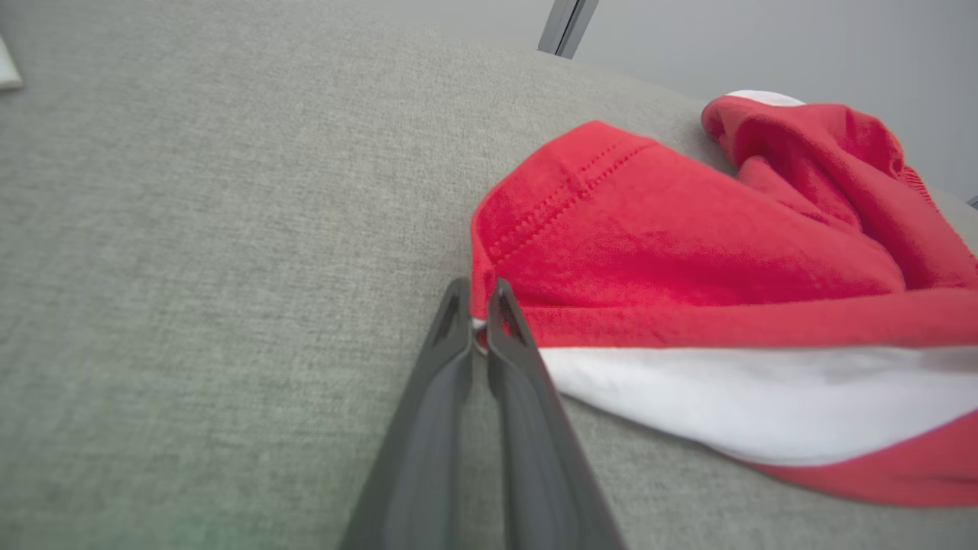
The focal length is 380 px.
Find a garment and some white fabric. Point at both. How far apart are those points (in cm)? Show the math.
Garment: at (749, 304), depth ≈ 11.0 cm
White fabric: at (785, 407), depth ≈ 10.0 cm
Difference in the image plane ≈ 2.8 cm
Depth difference = 11.0 - 10.0 = 1.0 cm
Distance = √(difference in the image plane² + depth difference²) = √(2.8² + 1.0²) = 3.0 cm
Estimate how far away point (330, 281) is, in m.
0.102
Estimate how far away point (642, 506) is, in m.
0.089
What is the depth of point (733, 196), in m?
0.110
